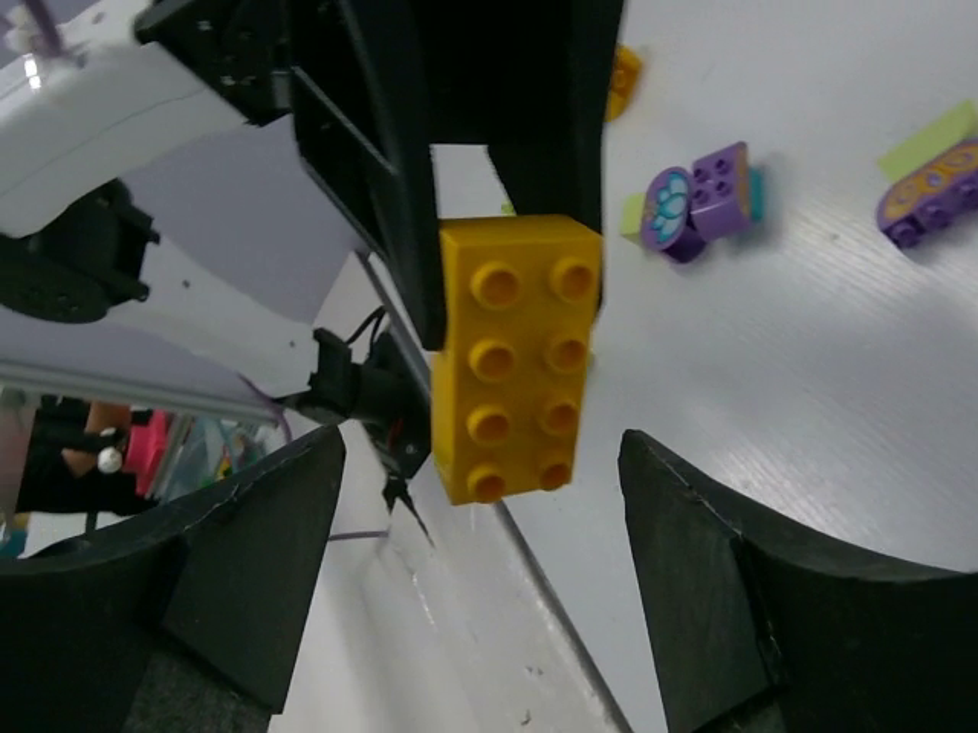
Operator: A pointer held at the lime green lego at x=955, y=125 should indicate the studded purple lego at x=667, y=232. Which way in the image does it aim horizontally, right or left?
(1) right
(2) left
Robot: (2) left
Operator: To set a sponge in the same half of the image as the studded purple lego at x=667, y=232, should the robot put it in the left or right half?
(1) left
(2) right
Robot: (2) right
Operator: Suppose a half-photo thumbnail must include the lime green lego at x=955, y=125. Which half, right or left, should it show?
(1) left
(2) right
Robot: (2) right
